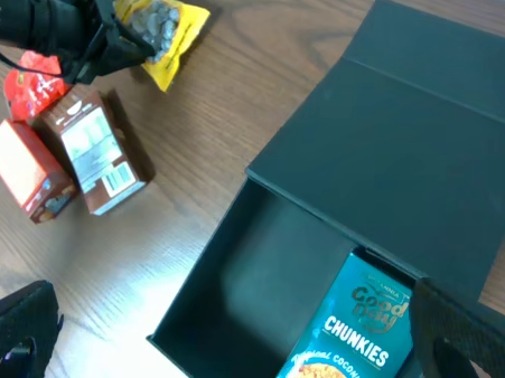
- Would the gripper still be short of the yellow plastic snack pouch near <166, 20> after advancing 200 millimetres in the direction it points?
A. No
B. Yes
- B. Yes
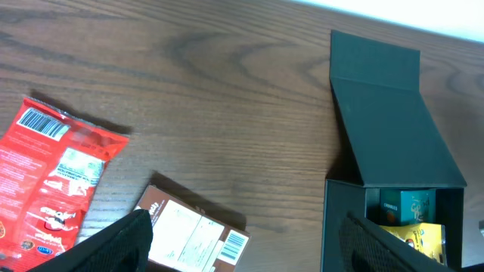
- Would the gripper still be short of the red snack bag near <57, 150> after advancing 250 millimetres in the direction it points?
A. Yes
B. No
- B. No
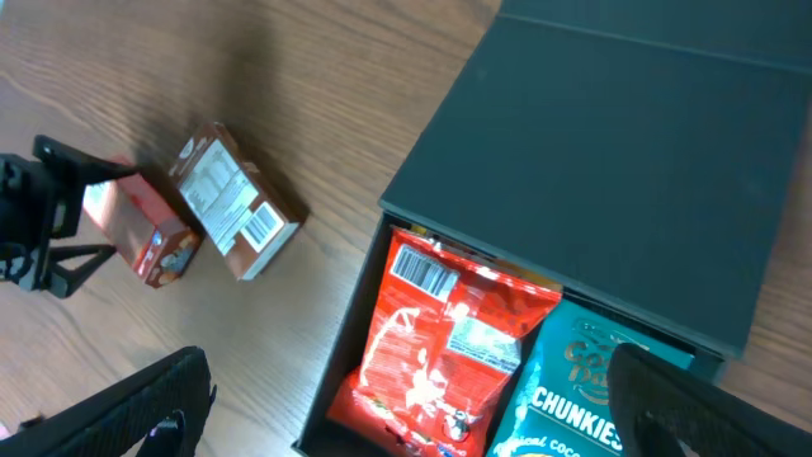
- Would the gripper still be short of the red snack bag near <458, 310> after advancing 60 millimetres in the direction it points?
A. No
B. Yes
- B. Yes
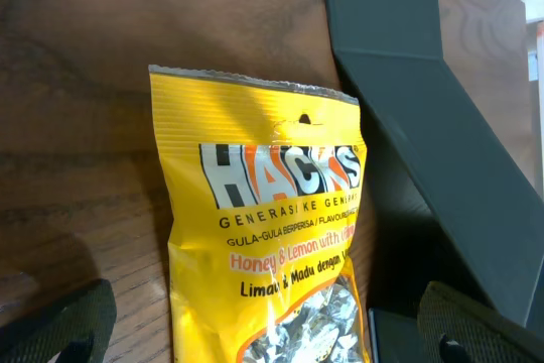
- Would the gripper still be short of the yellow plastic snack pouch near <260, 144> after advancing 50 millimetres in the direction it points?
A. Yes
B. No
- B. No
